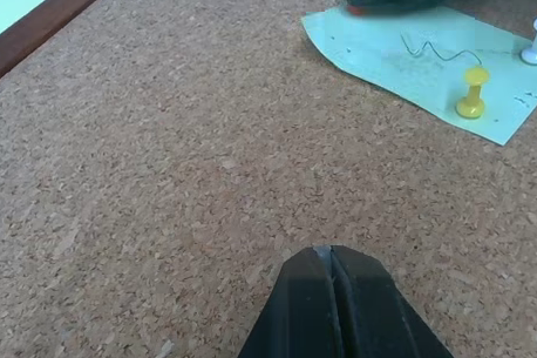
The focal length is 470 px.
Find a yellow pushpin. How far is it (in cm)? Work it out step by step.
Pixel: (470, 106)
Endpoints: (469, 118), (475, 67)
Size in pixels = sqrt((475 - 469)^2 + (118 - 67)^2) = 51 px
Physical size ≈ 1.4 cm
Distance = focal length * physical size / size in pixels = 470 * 1.4 / 51 = 12.9 cm
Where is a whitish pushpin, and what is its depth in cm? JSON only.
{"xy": [536, 54], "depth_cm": 14.3}
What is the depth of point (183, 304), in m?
0.103
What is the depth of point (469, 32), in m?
0.156
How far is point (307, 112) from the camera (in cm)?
13.8
